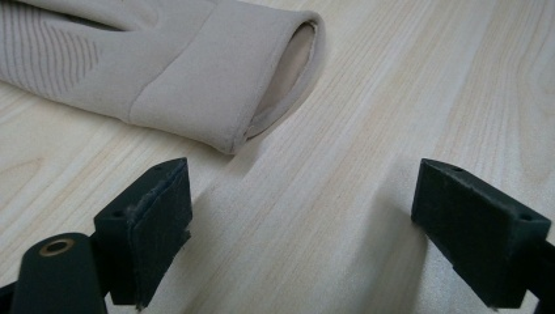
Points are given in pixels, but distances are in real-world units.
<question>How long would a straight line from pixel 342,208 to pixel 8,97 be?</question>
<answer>It comes to 15cm.</answer>
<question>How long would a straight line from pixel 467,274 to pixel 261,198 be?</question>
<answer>It comes to 7cm.</answer>
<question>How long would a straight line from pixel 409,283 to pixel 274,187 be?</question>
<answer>It comes to 6cm.</answer>
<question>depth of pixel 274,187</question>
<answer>11cm, roughly.</answer>
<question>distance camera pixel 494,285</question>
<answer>Its depth is about 6cm.</answer>
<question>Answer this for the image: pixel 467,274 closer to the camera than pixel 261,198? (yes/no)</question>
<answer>Yes.</answer>
